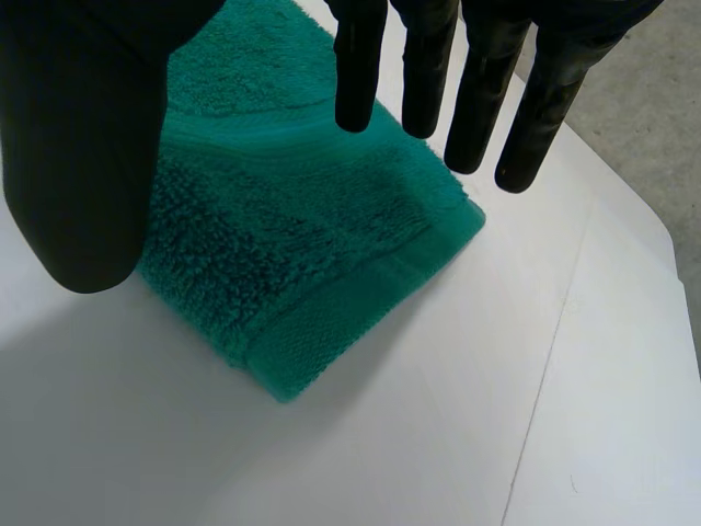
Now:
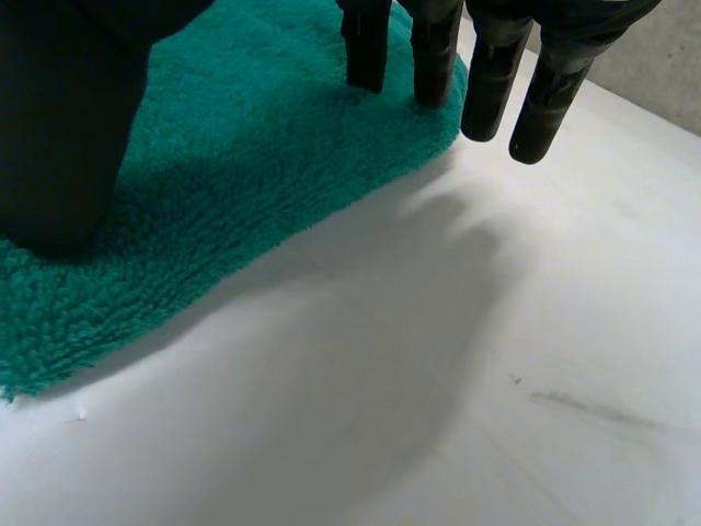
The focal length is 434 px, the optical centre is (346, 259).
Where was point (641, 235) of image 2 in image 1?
out of view
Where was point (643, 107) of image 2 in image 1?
out of view
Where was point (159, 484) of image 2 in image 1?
out of view
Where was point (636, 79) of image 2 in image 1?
out of view
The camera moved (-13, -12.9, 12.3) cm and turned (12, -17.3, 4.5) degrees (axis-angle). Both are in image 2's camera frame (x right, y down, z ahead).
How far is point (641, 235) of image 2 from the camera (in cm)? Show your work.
Same point in image 1: out of view, so can't triangulate
Estimated depth ≈ 23.1 cm
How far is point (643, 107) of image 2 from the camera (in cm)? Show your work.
Same point in image 1: out of view, so can't triangulate
Estimated depth ≈ 50.8 cm
